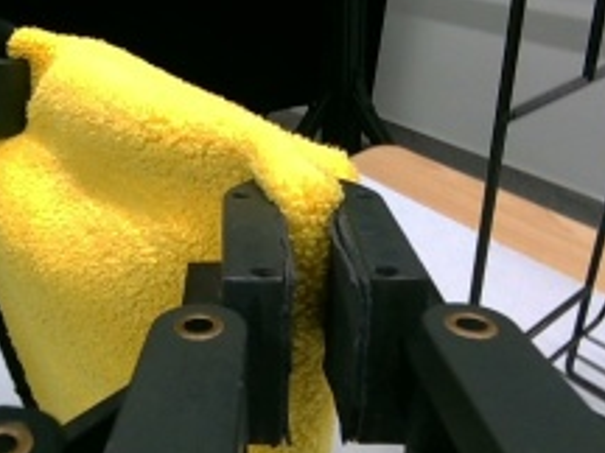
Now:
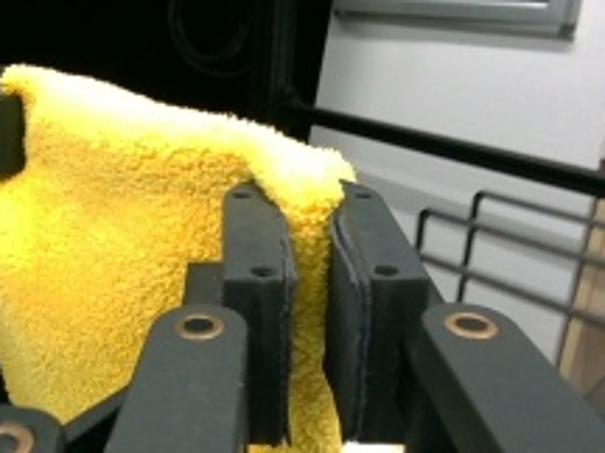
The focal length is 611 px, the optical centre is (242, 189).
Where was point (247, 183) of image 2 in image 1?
moved
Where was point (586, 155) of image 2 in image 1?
out of view
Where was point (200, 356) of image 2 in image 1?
on the gripper
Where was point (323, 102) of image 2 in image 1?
out of view
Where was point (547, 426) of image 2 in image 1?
on the gripper
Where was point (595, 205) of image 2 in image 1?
out of view
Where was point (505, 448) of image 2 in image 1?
on the gripper
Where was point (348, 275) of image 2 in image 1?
on the gripper
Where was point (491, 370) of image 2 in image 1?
on the gripper
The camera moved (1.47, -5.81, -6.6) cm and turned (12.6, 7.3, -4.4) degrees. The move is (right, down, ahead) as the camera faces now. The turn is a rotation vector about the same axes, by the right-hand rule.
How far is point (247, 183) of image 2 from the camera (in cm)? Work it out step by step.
In image 1: it moved, so can't triangulate
Depth ~ 12.6 cm
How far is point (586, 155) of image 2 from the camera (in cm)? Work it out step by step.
In image 1: out of view, so can't triangulate
Depth ~ 128.6 cm
